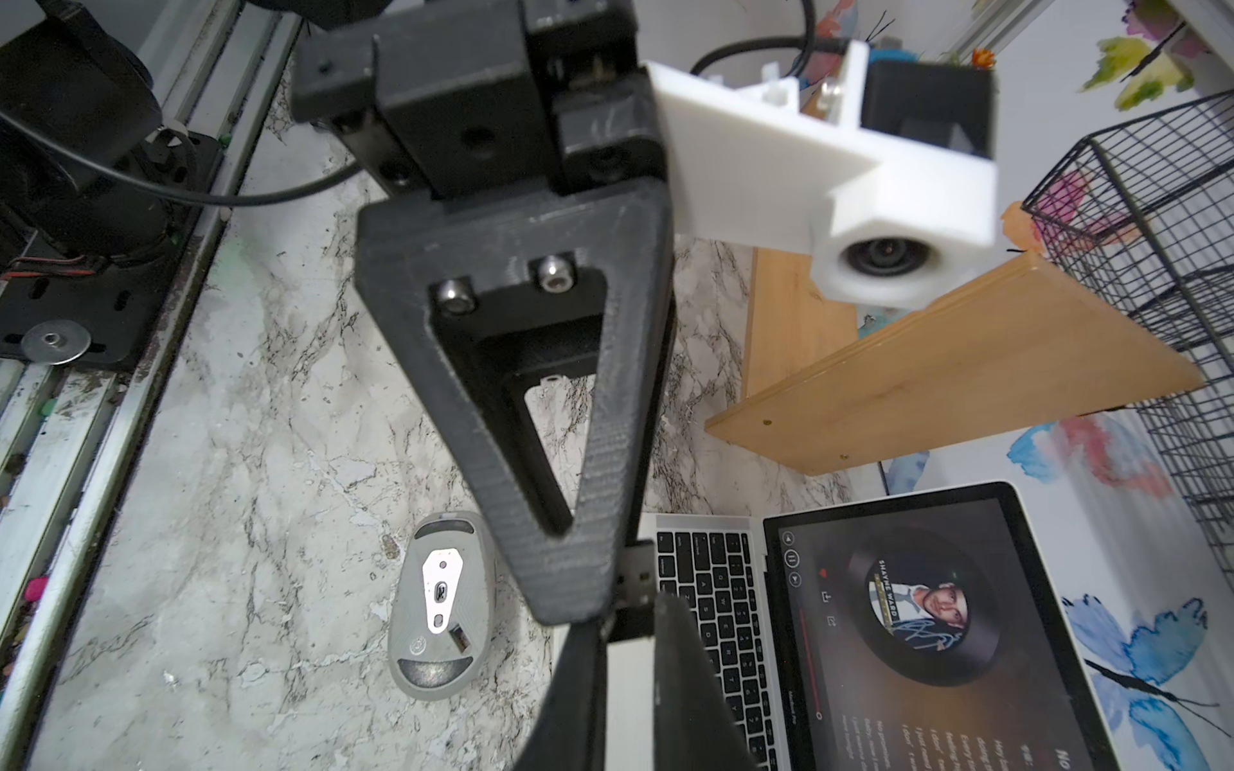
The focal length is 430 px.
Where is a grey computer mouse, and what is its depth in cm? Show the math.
Position in the image: (439, 638)
Edges: (394, 599), (492, 612)
Size in the image = √((492 − 394)² + (612 − 599)²) = 99 px
Real size ≈ 6.4 cm
Distance = focal length × real size ÷ size in the image = 430 × 6.4 ÷ 99 = 27.8 cm
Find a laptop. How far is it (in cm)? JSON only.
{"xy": [889, 644], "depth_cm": 33.0}
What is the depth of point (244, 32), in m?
0.41
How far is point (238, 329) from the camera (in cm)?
32.8
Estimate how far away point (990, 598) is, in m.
0.29
